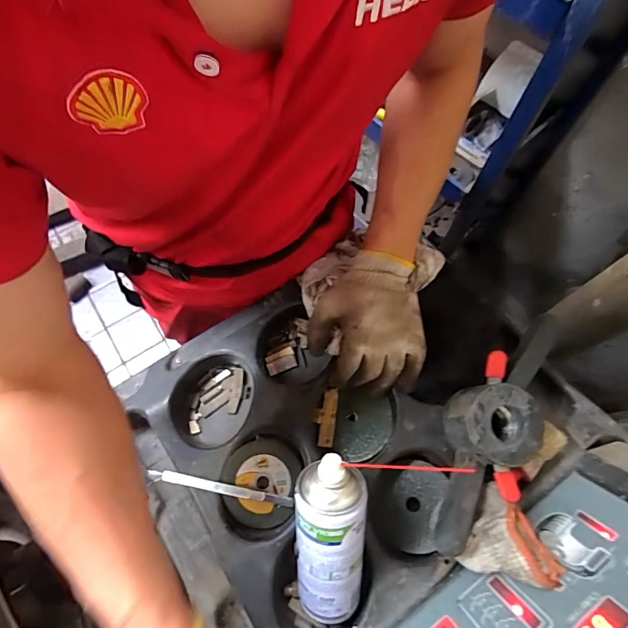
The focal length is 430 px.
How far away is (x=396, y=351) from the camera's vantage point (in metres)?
0.489

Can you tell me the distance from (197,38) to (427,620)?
509 mm

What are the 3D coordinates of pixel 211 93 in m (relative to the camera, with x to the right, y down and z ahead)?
(-0.054, -0.115, 0.223)

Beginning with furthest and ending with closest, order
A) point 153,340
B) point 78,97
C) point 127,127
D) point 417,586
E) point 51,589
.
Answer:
point 153,340
point 51,589
point 417,586
point 127,127
point 78,97

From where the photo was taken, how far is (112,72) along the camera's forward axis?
0.202 metres

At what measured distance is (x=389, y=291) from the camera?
19.65 inches

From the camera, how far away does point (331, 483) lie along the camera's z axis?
38.0 cm

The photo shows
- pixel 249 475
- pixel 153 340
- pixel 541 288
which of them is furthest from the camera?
pixel 153 340

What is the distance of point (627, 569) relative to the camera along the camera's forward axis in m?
0.385

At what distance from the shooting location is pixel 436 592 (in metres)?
0.435

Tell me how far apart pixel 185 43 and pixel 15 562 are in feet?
2.292

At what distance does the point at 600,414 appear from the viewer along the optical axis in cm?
51.7

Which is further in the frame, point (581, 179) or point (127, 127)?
point (581, 179)

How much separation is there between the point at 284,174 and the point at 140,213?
0.395 feet

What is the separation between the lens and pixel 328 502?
37.9 centimetres

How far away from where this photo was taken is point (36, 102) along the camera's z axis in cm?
19.7

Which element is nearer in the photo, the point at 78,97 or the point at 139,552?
the point at 78,97

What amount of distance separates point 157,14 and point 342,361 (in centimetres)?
37.8

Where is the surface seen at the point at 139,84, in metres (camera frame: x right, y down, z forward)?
(-0.087, -0.114, 0.212)

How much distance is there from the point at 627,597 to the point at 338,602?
254 mm

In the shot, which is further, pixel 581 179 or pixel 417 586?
pixel 581 179

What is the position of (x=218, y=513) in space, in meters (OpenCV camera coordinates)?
(-0.110, 0.229, 0.491)

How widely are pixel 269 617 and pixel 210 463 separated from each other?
0.569ft
